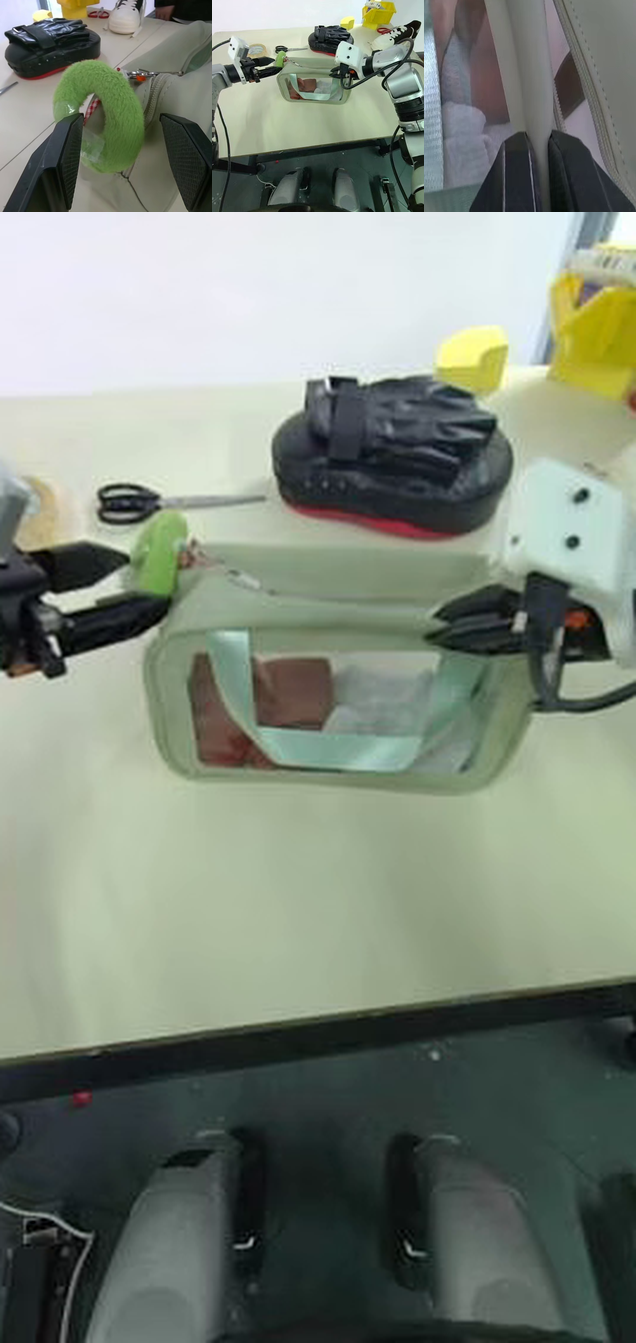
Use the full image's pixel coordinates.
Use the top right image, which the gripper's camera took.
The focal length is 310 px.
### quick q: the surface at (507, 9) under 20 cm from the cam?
Yes

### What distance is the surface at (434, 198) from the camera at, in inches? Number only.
3.9

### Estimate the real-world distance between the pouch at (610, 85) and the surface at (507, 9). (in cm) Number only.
4.4

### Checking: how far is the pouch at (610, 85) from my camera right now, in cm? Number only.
11.1

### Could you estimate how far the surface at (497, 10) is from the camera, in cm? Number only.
10.1

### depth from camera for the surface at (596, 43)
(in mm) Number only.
114

